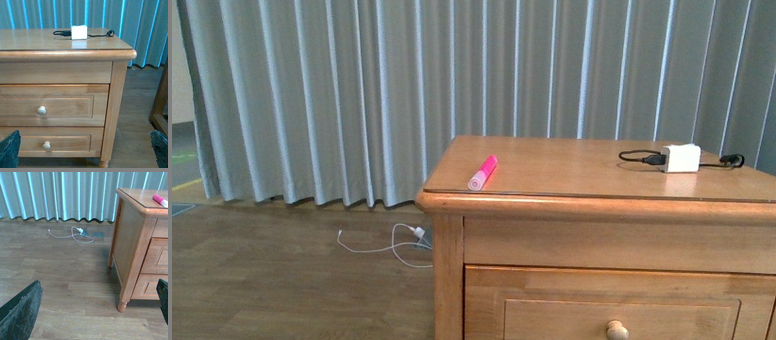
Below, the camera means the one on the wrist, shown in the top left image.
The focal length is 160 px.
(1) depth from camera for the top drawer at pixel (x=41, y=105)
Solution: 45.6 cm
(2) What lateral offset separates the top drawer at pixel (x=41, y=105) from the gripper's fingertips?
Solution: Left by 9.0 cm
